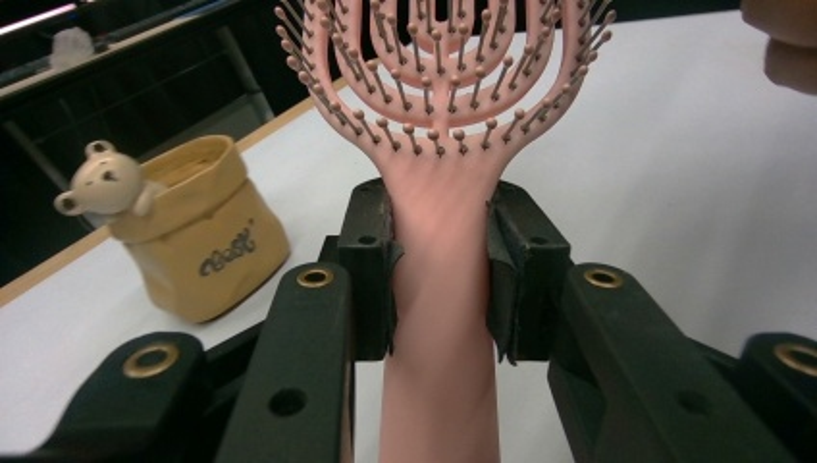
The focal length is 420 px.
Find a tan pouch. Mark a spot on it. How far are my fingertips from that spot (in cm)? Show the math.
Where the fingertips would meet: pixel (445, 239), depth ≈ 11.2 cm
Tan pouch: pixel (209, 245), depth ≈ 21.6 cm
Ahead = object depth - fingertip depth = 21.6 - 11.2 = 10.4 cm
Right of the fingertips ≈ -11.3 cm
Down from the fingertips ≈ 0.5 cm
Distance = √(ahead² + right² + down²) = √(10.4² + (-11.3)² + 0.5²) = 15.4 cm
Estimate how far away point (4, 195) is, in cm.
123.2
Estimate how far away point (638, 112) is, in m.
0.284
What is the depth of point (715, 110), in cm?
26.2
